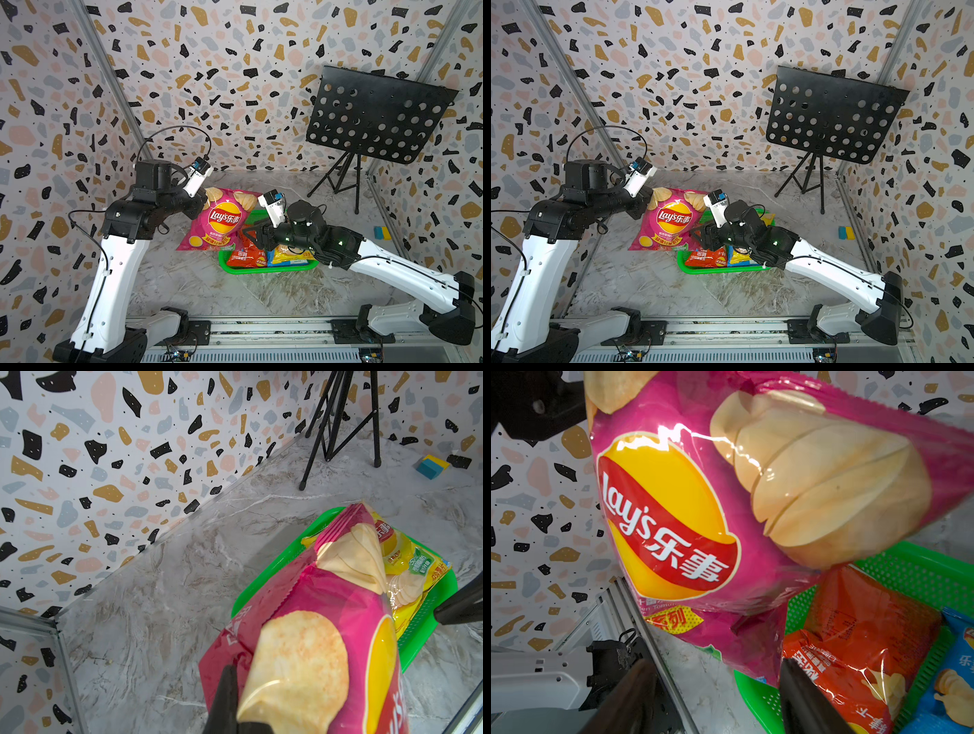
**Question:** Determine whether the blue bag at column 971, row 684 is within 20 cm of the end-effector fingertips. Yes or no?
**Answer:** No

